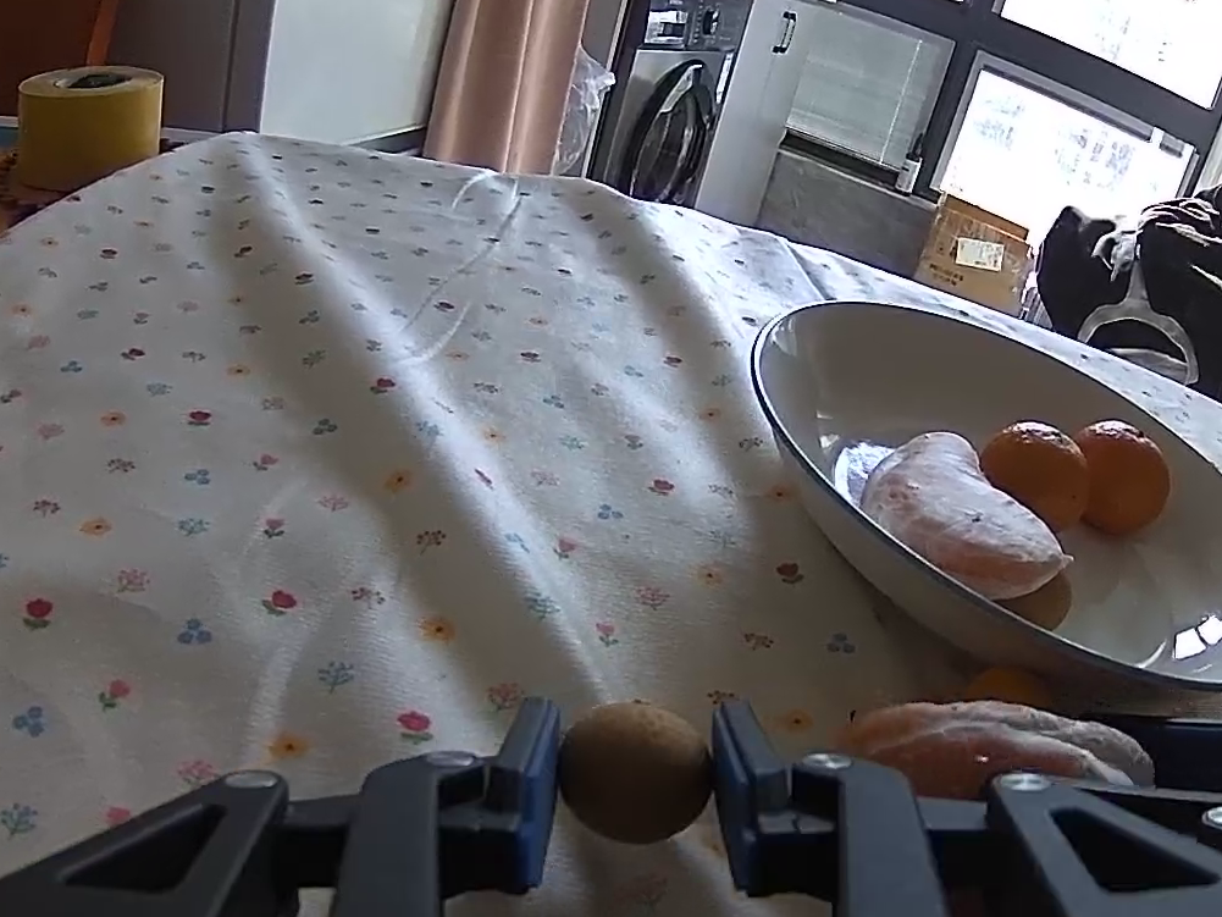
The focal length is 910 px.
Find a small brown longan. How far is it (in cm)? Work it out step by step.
Position in the image: (636, 773)
Edges: (635, 701), (635, 844)
Size in pixels = 844 − 701 = 143 px
Real size ≈ 2.2 cm
Depth = focal length × real size / size in pixels = 910 × 2.2 / 143 = 14.0 cm
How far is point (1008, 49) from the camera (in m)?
2.357
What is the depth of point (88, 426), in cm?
22.2
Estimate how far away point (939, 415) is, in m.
0.334
